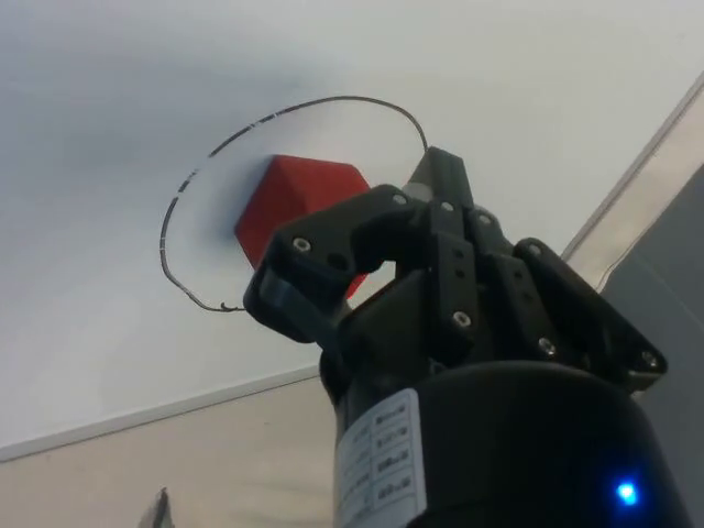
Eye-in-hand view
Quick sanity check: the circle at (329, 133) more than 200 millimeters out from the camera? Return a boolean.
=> True
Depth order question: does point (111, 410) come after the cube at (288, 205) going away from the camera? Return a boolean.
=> True
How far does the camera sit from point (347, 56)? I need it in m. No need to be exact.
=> About 0.27 meters.
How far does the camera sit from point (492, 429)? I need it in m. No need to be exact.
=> About 0.11 meters.
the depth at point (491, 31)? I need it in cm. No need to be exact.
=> About 29 centimeters.
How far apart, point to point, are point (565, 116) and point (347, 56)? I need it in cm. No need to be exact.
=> About 16 centimeters.
